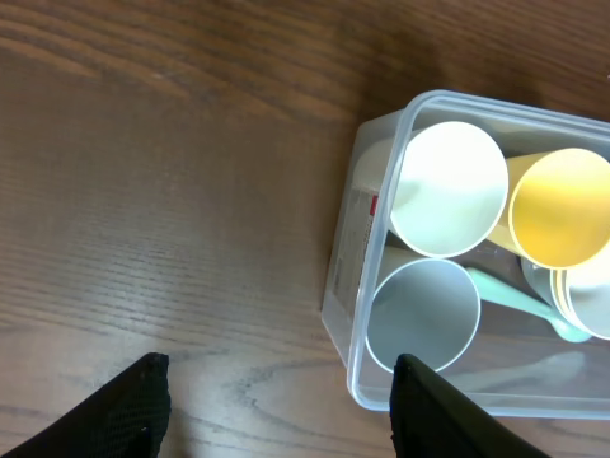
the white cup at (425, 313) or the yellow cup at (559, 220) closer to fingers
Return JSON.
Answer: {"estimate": "white cup"}
